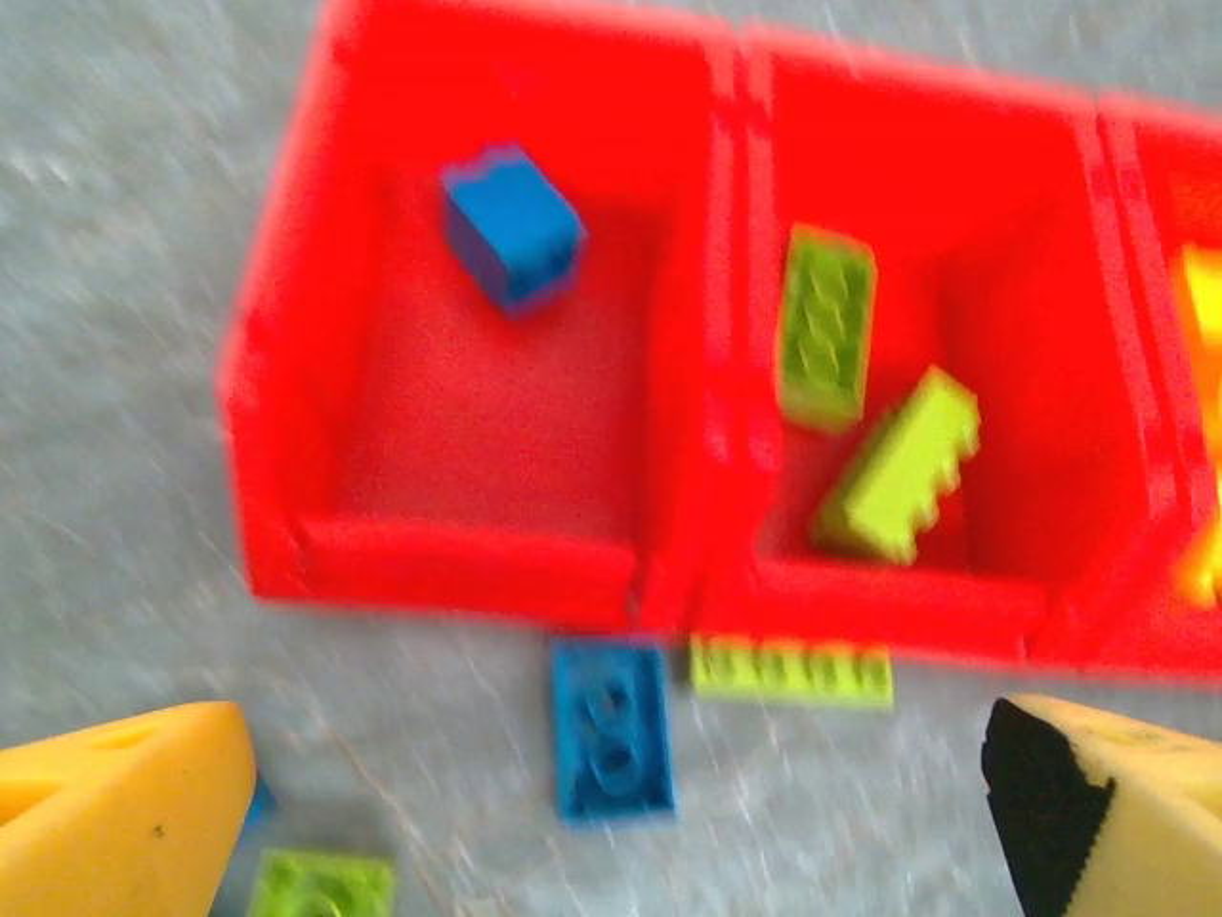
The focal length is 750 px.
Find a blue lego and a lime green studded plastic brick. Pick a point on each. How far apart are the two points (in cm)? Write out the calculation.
Blue lego: pixel (516, 234), depth: about 24.3 cm
Lime green studded plastic brick: pixel (884, 501), depth: about 23.2 cm
Difference in the image plane: about 14.4 cm
Depth difference = 24.3 - 23.2 = 1.1 cm
Total distance = sqrt(difference in the image plane^2 + depth difference^2) = sqrt(14.4^2 + 1.1^2) = 14.4 cm
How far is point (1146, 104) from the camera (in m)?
0.366
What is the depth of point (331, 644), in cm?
22.8
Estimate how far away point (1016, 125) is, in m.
0.233
